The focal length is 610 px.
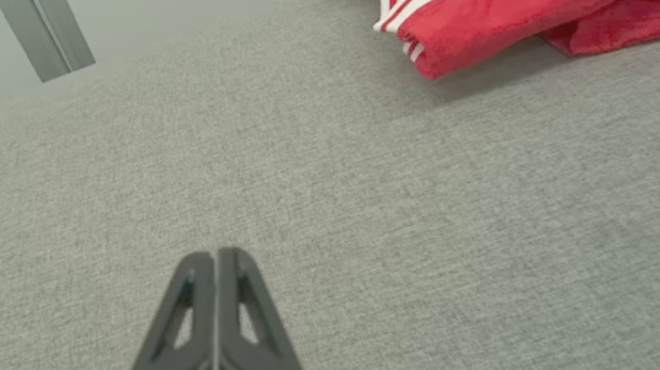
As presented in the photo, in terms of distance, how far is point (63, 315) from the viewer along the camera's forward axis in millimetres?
223

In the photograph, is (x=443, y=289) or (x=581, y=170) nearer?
(x=443, y=289)

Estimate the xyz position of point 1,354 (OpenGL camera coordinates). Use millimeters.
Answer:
(-125, -66, -212)

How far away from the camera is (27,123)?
1.199 ft

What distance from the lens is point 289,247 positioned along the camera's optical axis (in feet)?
0.767

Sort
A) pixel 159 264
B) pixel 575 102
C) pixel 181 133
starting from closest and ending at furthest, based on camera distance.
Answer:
pixel 159 264 < pixel 575 102 < pixel 181 133

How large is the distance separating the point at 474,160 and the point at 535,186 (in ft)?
0.083

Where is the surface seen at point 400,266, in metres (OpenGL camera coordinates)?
(0.023, -0.028, -0.220)

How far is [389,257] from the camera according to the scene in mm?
224

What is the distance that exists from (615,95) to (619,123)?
1.9cm

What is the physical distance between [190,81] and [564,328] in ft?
0.796

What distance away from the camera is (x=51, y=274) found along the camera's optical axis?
0.240m

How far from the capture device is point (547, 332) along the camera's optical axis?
195mm

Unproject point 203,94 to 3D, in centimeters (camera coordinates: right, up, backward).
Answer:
(-7.0, 5.1, -33.8)

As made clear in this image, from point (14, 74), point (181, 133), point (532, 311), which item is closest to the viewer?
point (532, 311)

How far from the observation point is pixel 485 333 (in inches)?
7.76

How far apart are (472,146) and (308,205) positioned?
69 mm

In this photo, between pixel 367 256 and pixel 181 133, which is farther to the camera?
pixel 181 133

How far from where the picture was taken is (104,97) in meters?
0.370

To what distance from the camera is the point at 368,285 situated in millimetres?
215

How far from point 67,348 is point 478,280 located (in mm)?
147

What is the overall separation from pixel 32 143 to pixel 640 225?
0.981 ft
